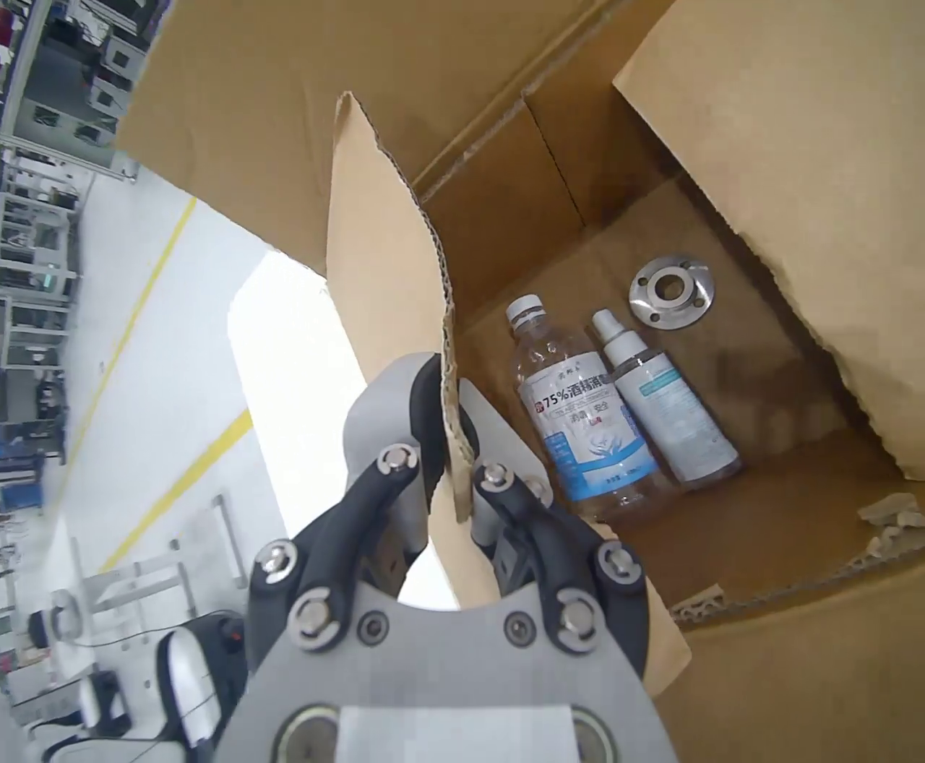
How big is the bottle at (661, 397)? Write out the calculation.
Real size ≈ 12.8 cm
Edge pixels: (602, 310), (717, 480)
Apparent size = √((717 - 602)² + (480 - 310)²) = 205 px
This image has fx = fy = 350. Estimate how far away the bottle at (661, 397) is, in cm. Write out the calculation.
Depth = focal length · real size / apparent size = 350 · 12.8 / 205 = 21.9 cm
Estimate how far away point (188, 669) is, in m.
1.34
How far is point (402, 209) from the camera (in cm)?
11.3
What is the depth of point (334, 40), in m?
0.13
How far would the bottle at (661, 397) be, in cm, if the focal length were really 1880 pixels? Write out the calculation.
Depth = focal length · real size / apparent size = 1880 · 12.8 / 205 = 117.4 cm
